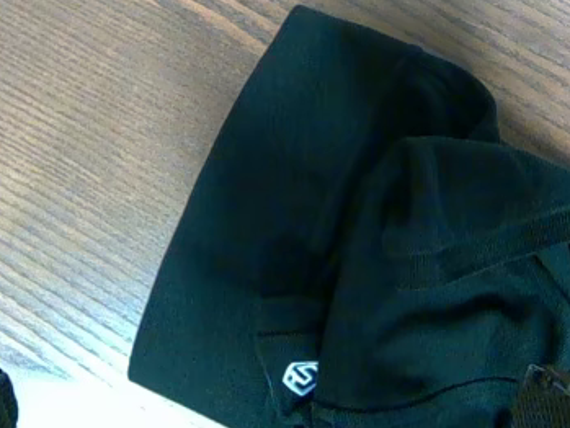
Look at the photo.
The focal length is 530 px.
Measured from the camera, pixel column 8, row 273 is 24.7 cm away.
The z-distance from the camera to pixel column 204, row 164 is 26.0 cm.
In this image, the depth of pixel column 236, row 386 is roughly 24.5 cm.
